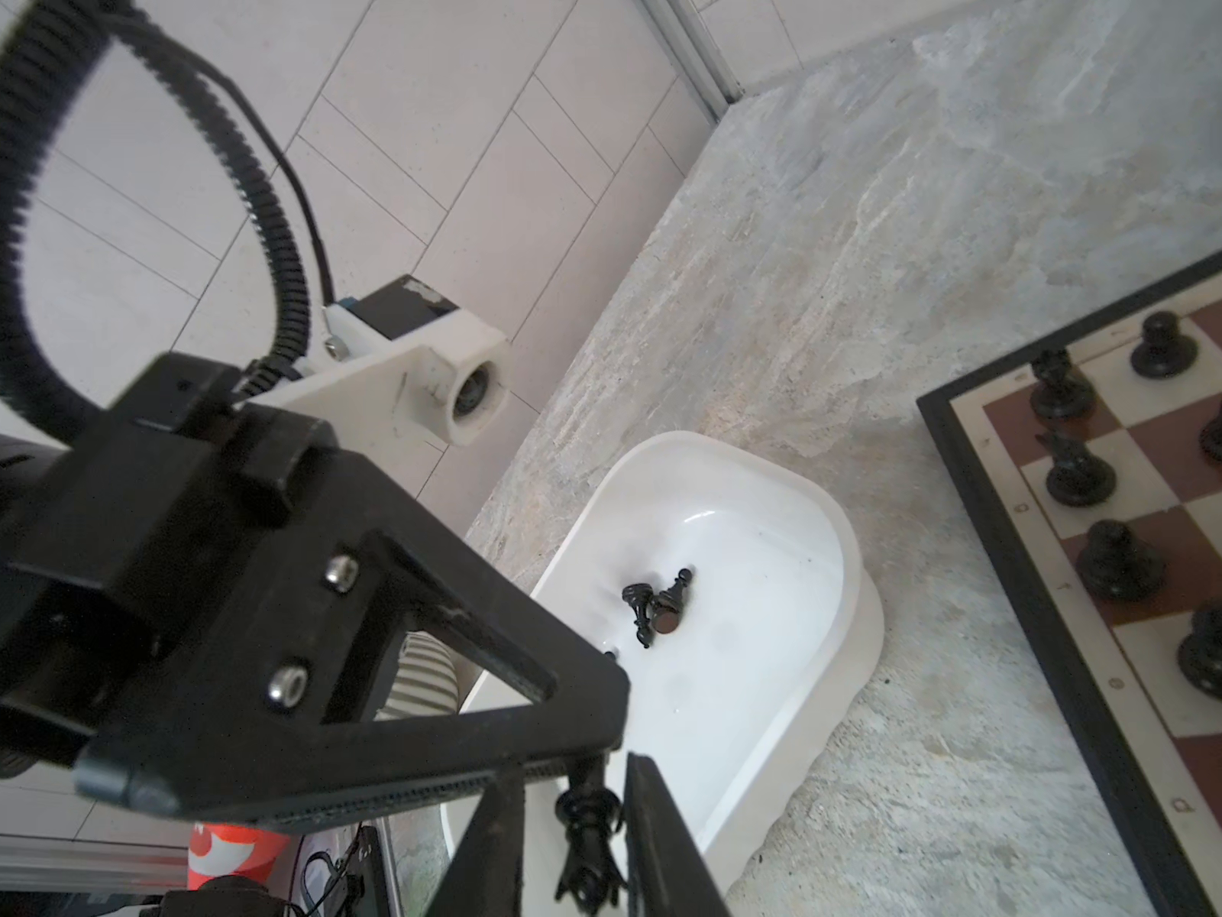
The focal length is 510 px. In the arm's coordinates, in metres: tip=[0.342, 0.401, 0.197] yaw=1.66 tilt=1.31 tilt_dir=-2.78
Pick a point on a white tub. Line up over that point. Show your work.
White tub: at (745, 685)
Spot straight below the gripper: (588, 796)
Gap right in the image ≈ -0.043 m, after correcting for the viewing angle (in raw pixels, the point is right of the landing spot)
Gap up in the image ≈ 0.082 m
Image right, in the arm's axes = (cos(yaw), sin(yaw)) = (cos(1.66), sin(1.66)) = (-0.089, 0.996)
Image up, in the arm's axes = (-sin(yaw), cos(yaw)) = (-0.996, -0.089)
Move = gap right × image right + gap up × image up = -0.043 × (-0.089, 0.996) + 0.082 × (-0.996, -0.089) = (-0.078, -0.050) m
Target = tip + move = (0.342, 0.401) + (-0.078, -0.050) = (0.264, 0.351) m
Distance to move = √((-0.078)² + (-0.050)²) = 0.093 m
Lined up before the move (within 0.02 m)? 0.093 ≥ 0.02, so no
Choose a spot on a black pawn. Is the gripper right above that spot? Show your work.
Black pawn: at (1162, 358)
Spot straight below the gripper: (588, 796)
Gap right in the image ≈ 0.149 m
Gap up in the image ≈ 0.128 m
Image right, in the arm's axes = (cos(yaw), sin(yaw)) = (cos(1.66), sin(1.66)) = (-0.089, 0.996)
Image up, in the arm's axes = (-sin(yaw), cos(yaw)) = (-0.996, -0.089)
Move = gap right × image right + gap up × image up = 0.149 × (-0.089, 0.996) + 0.128 × (-0.996, -0.089) = (-0.141, 0.137) m
Target = tip + move = (0.342, 0.401) + (-0.141, 0.137) = (0.201, 0.538) m
Distance to move = √((-0.141)² + 0.137²) = 0.197 m
Lined up (within 0.02 m)? 0.197 ≥ 0.02, so no
